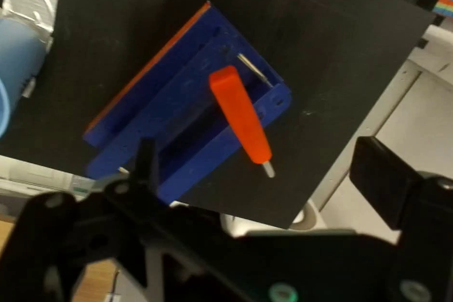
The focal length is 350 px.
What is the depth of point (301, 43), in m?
0.408
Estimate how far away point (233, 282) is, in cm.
7.0
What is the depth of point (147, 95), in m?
0.353
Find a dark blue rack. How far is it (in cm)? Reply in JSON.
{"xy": [172, 108], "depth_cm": 34.8}
